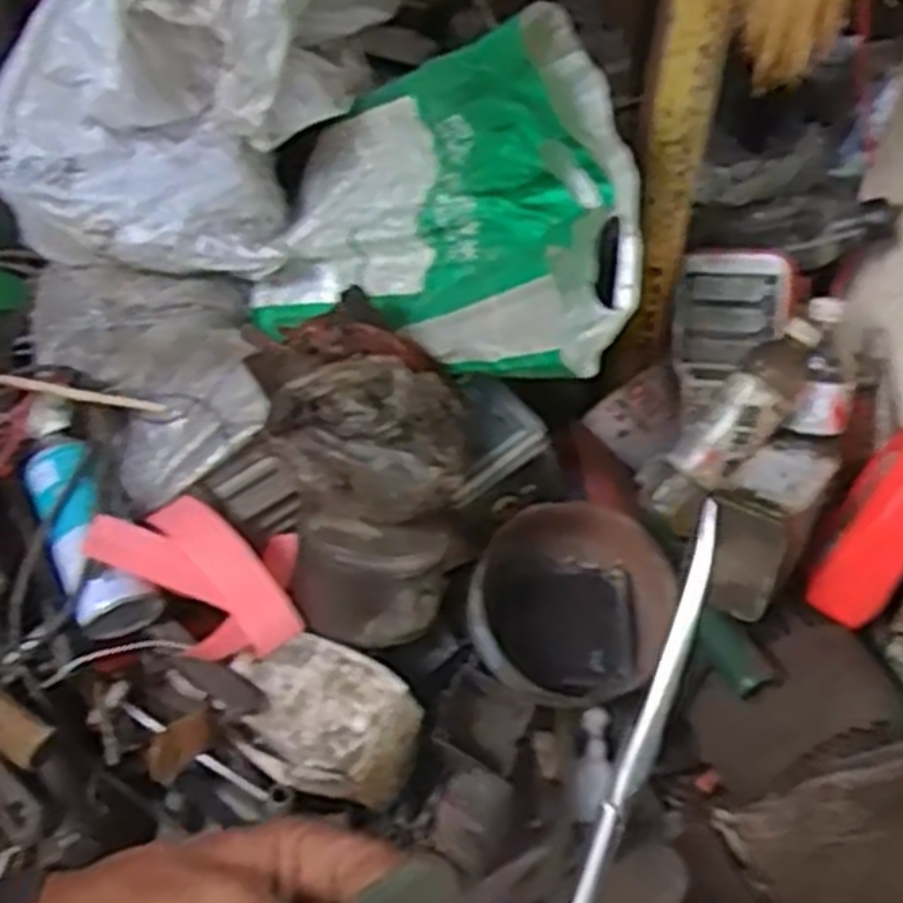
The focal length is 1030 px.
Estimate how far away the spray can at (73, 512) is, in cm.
87.5
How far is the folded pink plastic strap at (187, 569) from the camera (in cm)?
88.4
